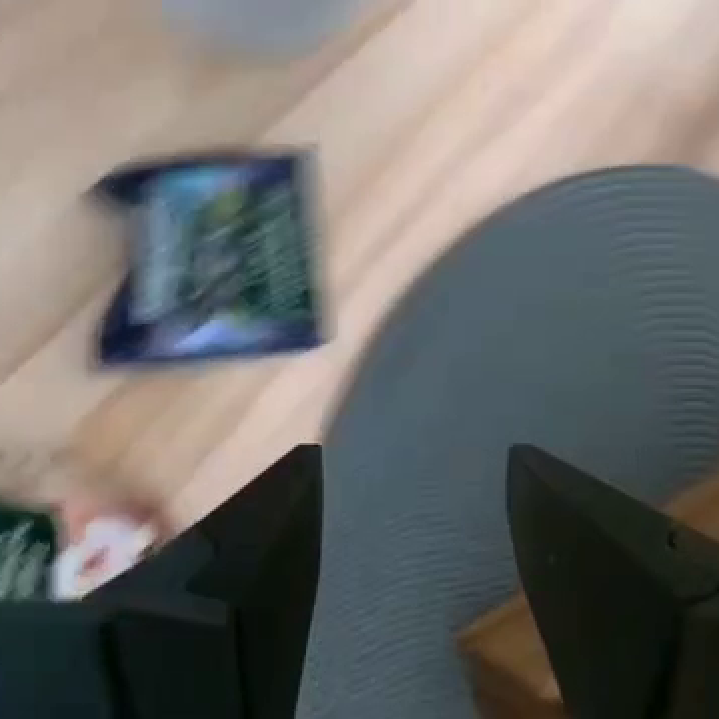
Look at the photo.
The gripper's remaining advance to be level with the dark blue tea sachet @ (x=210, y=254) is 3.9 in.
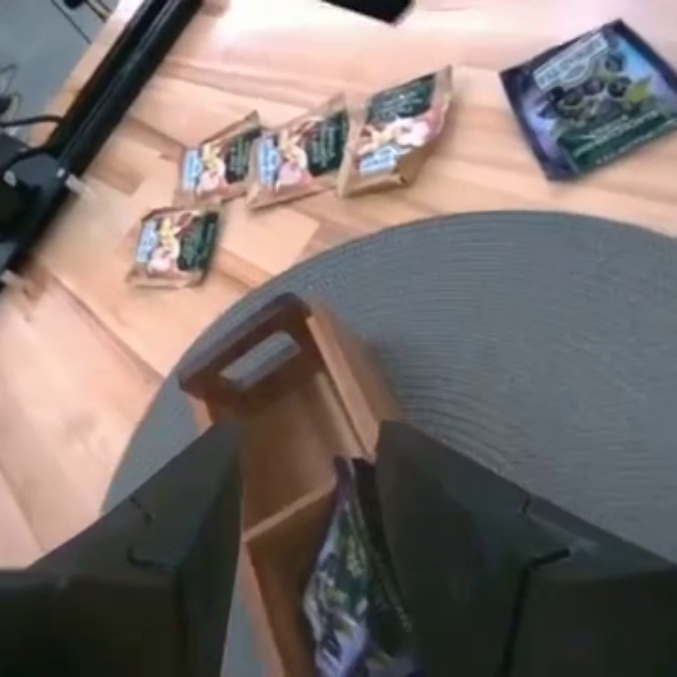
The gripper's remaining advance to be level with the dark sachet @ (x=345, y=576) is 2.7 in.
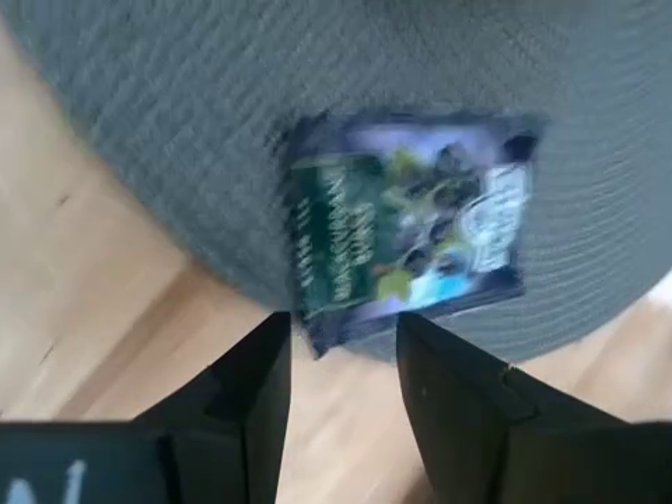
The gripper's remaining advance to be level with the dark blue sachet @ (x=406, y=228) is 0.8 in.
